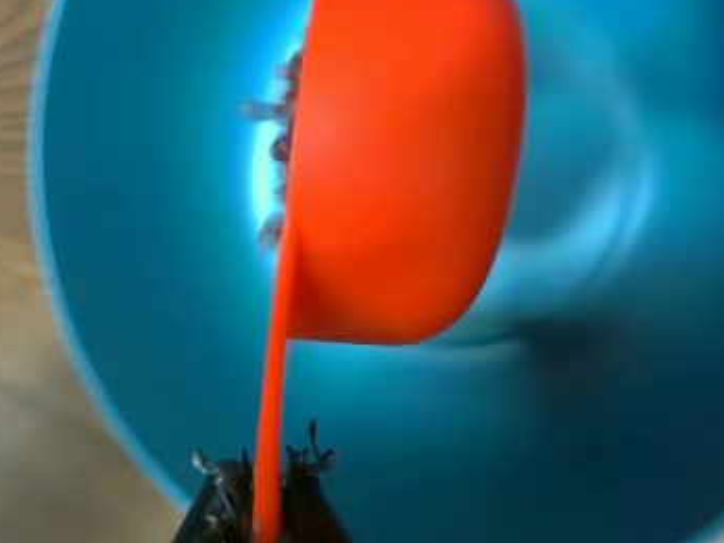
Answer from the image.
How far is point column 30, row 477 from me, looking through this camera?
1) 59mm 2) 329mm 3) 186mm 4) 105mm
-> 2) 329mm
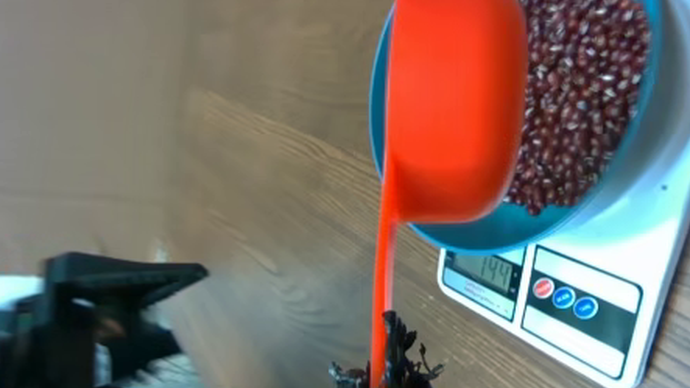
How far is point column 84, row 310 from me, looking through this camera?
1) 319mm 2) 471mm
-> 1) 319mm
